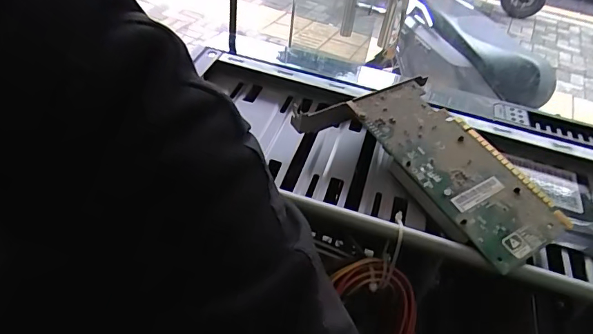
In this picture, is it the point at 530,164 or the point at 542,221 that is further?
the point at 530,164

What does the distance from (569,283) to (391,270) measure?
9.4 cm

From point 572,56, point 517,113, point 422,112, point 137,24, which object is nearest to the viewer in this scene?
point 137,24

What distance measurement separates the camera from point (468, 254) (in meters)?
0.253

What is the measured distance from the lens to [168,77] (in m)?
0.194

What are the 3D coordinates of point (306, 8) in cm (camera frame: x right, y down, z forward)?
(6.5, -100.7, 280.7)

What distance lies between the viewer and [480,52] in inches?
64.17

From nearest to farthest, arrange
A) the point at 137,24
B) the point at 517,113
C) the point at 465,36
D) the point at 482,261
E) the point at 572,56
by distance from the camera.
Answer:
the point at 137,24, the point at 482,261, the point at 517,113, the point at 465,36, the point at 572,56

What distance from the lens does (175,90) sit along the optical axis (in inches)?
7.63

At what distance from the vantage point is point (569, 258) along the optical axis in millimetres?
267

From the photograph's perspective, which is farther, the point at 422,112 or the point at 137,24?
the point at 422,112

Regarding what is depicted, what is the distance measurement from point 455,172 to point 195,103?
169mm

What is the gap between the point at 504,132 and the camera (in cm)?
32.4

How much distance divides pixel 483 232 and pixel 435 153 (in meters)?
0.058

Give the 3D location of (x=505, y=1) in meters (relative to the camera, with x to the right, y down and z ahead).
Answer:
(1.200, -0.949, 2.552)

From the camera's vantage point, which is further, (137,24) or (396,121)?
(396,121)

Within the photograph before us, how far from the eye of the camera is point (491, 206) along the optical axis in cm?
26.6

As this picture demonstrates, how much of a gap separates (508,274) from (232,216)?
0.513 feet

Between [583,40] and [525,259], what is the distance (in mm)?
2730

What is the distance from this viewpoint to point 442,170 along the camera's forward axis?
280 mm

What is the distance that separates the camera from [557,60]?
93.11 inches

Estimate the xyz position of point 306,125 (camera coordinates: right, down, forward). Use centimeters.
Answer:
(0.6, -2.8, 30.1)

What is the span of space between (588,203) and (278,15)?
2561 mm
